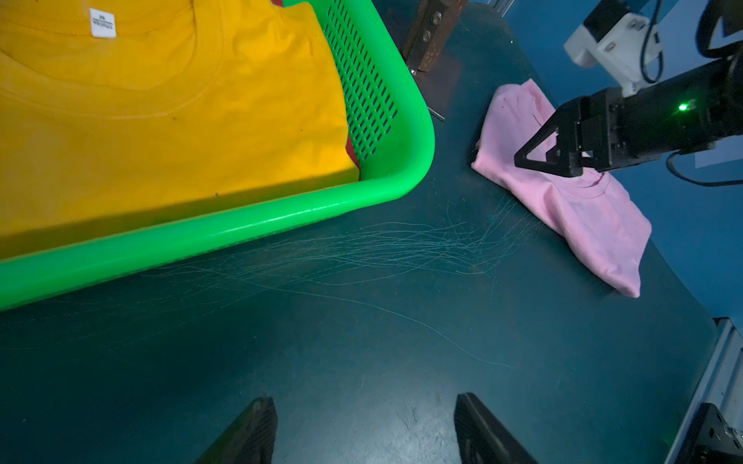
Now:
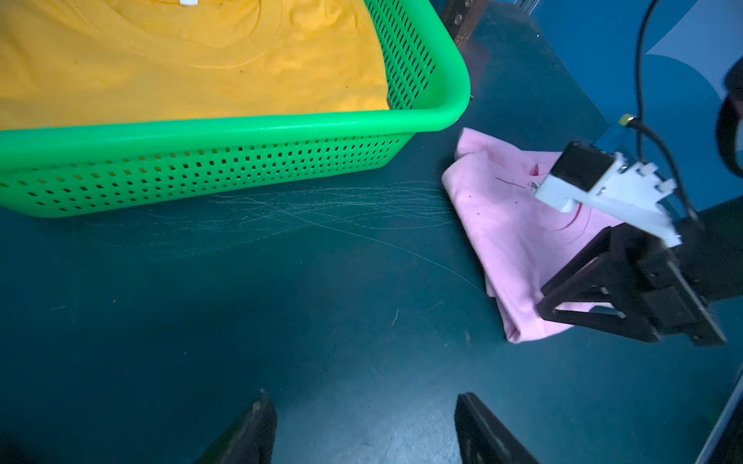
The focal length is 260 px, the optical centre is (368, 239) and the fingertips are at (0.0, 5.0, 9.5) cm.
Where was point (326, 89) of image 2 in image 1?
[277, 135]
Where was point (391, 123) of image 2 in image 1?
[347, 202]
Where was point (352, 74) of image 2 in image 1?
[307, 114]
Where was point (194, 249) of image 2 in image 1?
[125, 339]
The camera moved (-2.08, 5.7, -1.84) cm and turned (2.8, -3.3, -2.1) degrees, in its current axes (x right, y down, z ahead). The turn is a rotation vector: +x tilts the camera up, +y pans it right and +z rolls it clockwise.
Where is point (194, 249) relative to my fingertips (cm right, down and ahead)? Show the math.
In image 1: (125, 339)
Lens distortion: small
Corrected for the turn = (125, 339) rotated by (-2.8, 3.3, 2.1) degrees = (144, 340)
Parallax in y = 340 - 249 = 91 px
Pixels from centre = 340 - 239 = 101 px
Depth = (focal length × move down - pixels from centre × move ahead) / parallax = (260 × 5.7 - 101 × (-1.84)) / 91 = (1482 - (-185.84)) / 91 = 1667.84 / 91 = 18.3 cm
Right of the camera = (x - centre x) × depth / focal length = (194 - 368) × 18.3 / 260 = -12.2 cm
Down from the camera = (y - centre y) × depth / focal length = (249 - 239) × 18.3 / 260 = 0.7 cm
Offset = (right, down, depth) - fingertips = (-12.2, 0.7, 18.3) - (0.0, 5.0, 9.5) = (-12.2, -4.3, 8.8) cm
Would the fingertips close on that exact spot? no
